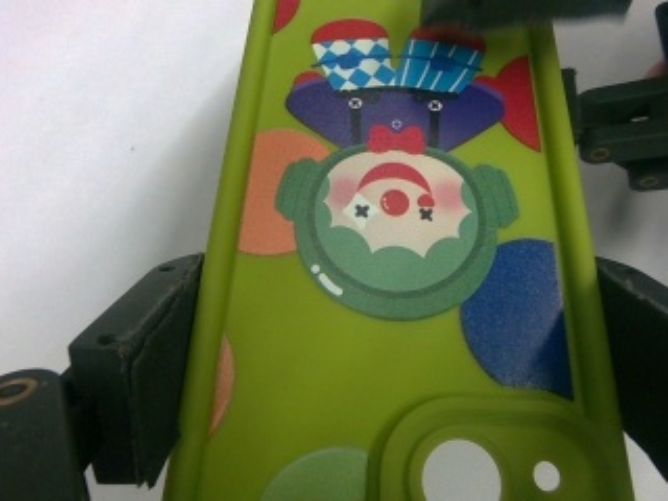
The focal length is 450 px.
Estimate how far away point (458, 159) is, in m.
0.086
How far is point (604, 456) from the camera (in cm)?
6.7
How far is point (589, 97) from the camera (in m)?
0.126
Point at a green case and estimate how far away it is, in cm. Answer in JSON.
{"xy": [399, 351], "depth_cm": 7.4}
